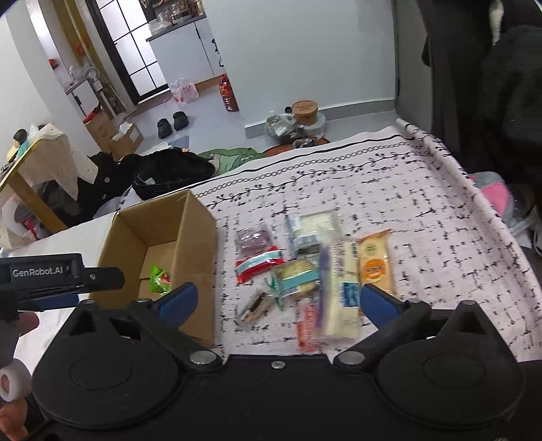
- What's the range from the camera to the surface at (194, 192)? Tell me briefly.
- 0.480 meters or so.
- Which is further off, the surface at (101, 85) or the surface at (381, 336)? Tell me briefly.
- Probably the surface at (101, 85).
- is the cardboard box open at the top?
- Yes, the cardboard box is open at the top.
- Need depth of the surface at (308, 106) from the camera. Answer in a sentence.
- I'd say 1.181 meters.
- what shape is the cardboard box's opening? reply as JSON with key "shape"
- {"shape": "rectangular"}
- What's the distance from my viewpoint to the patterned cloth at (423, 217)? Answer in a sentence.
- The depth is 0.314 meters.
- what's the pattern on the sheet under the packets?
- small dark floral-like motifs on white
